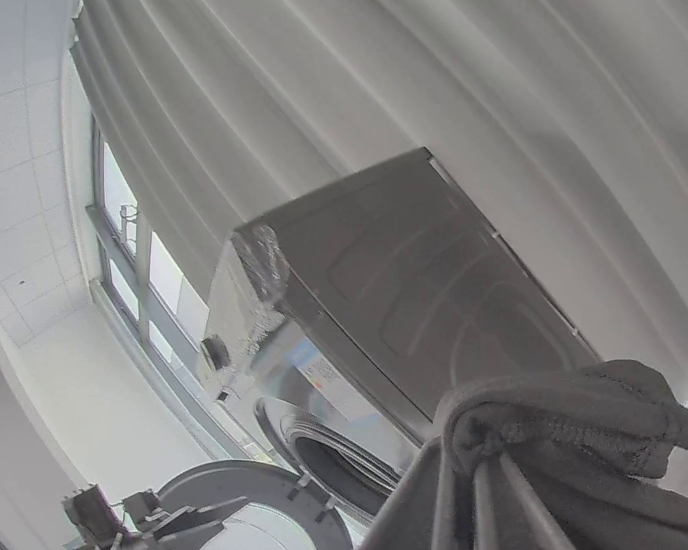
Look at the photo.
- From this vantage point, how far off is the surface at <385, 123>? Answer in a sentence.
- From where the picture was taken, the surface at <385, 123> is about 0.707 meters away.
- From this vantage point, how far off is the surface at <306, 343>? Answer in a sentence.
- From where the picture was taken, the surface at <306, 343> is about 0.356 meters away.
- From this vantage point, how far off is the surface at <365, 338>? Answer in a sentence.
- From where the picture was taken, the surface at <365, 338> is about 0.365 meters away.
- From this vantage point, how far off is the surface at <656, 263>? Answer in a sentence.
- From where the picture was taken, the surface at <656, 263> is about 0.418 meters away.
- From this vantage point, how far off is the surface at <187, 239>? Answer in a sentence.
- From where the picture was taken, the surface at <187, 239> is about 1.374 meters away.
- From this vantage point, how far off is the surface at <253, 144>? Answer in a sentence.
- From where the picture was taken, the surface at <253, 144> is about 0.952 meters away.
